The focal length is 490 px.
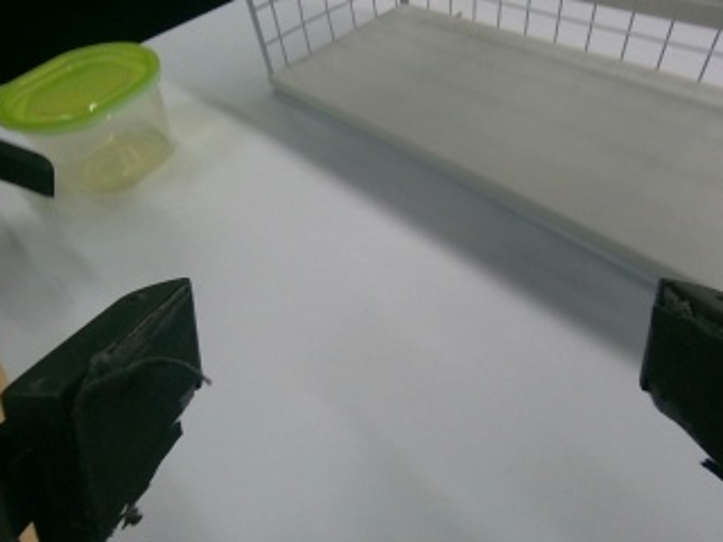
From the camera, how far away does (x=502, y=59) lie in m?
0.345

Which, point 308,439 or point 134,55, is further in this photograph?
point 134,55

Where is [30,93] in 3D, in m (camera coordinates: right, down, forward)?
(-0.213, -0.114, 0.320)

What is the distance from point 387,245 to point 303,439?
112mm

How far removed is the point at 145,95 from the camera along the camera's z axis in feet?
1.025

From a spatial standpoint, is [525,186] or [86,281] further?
[86,281]

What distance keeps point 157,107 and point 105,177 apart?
5.8cm

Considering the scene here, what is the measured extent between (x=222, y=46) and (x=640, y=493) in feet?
1.539

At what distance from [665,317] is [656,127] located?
0.243 meters

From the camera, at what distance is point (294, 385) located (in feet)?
0.736

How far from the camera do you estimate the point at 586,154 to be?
0.268 m

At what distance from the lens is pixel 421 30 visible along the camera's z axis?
1.285 feet

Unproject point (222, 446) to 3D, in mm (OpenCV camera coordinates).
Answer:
(-59, 75, 212)

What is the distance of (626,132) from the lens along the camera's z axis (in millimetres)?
275

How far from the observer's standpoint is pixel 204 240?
29.5 cm

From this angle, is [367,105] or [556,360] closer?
[556,360]

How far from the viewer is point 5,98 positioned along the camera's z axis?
316mm

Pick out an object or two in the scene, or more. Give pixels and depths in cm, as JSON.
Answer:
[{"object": "tub", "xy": [93, 111], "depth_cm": 29.6}]
